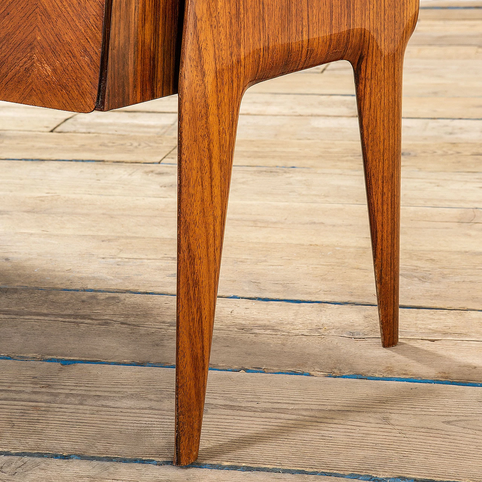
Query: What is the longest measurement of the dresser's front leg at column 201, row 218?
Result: 42.0 cm, roughly.
